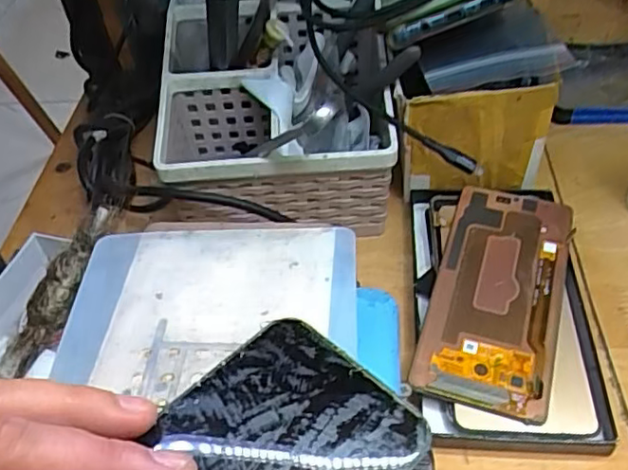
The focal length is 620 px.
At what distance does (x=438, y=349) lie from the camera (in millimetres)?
341

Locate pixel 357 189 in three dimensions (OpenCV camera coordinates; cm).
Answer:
(2.7, -2.9, 39.0)

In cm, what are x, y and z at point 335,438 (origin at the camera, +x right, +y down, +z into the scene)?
(0.6, 6.1, 18.6)

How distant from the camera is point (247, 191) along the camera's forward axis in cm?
39.3

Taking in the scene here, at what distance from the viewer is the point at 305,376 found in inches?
7.90

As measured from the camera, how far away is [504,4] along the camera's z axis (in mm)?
335

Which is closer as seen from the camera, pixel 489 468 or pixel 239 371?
pixel 239 371

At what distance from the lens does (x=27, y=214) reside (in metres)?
0.469

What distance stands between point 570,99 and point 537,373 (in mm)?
254

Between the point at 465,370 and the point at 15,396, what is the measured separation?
229 millimetres

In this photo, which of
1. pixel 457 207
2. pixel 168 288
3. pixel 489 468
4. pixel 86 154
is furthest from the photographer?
pixel 86 154

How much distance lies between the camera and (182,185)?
38.6cm

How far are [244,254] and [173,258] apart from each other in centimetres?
2.8

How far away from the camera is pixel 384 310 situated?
0.289m

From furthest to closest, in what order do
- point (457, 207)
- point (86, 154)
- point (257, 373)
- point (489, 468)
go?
1. point (86, 154)
2. point (457, 207)
3. point (489, 468)
4. point (257, 373)

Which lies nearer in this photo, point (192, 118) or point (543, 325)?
point (543, 325)

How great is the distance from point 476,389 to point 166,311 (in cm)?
17.7

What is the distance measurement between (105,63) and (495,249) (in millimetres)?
380

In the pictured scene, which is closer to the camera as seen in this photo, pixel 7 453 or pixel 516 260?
pixel 7 453

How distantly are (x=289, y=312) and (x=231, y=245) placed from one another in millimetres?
43

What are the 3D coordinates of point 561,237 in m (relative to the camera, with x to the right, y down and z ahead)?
(0.151, 0.001, 0.382)

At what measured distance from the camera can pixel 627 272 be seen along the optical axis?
0.384 meters

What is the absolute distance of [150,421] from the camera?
192 mm
